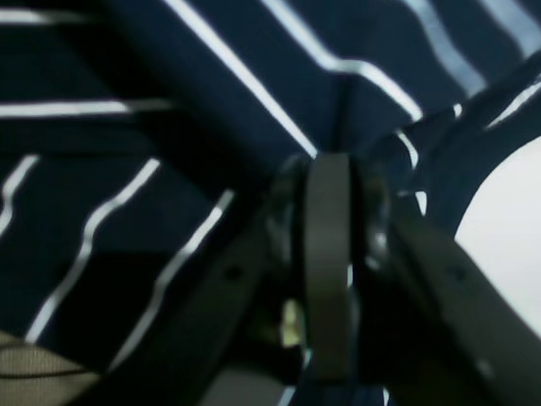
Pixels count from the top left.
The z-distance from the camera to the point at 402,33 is 6 in.
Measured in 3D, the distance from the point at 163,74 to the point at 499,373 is 5 in.
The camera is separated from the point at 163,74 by 6 in.
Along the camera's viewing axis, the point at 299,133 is 6 in out.
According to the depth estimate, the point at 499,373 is 2 in from the camera.
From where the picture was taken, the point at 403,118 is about 6 in away.
